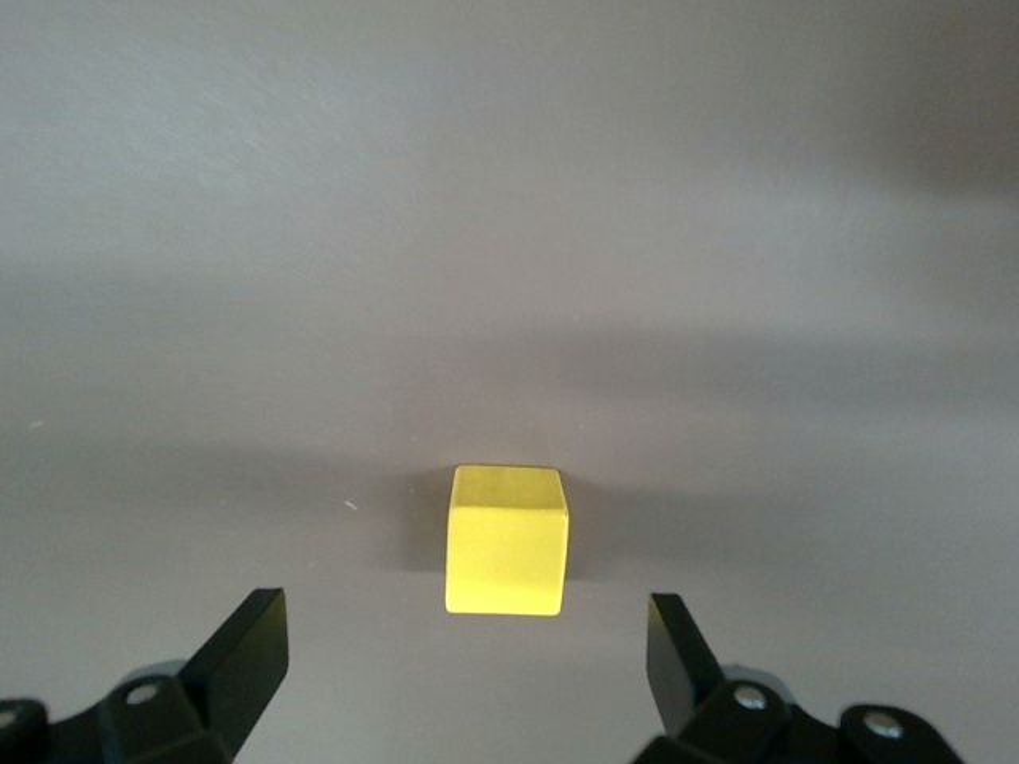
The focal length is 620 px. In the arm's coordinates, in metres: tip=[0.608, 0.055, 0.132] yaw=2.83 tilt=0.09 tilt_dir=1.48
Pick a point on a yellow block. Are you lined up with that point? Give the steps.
Yellow block: pixel (507, 510)
Where the gripper would land: (482, 452)
Error right in the picture ≈ 0.011 m
Error up in the picture ≈ -0.010 m
Picture right, in the arm's axes = (cos(yaw), sin(yaw)) = (cos(2.83), sin(2.83)) = (-0.952, 0.307)
Picture up, in the arm's axes = (-sin(yaw), cos(yaw)) = (-0.307, -0.952)
Move = error right · picture right + error up · picture up = 0.011 · (-0.952, 0.307) + (-0.010) · (-0.307, -0.952) = (-0.007, 0.013) m
Target = tip + move = (0.608, 0.055) + (-0.007, 0.013) = (0.601, 0.068) m
Distance to move = √((-0.007)² + 0.013²) = 0.015 m
Lined up (within 0.02 m)? 0.015 < 0.02, so yes
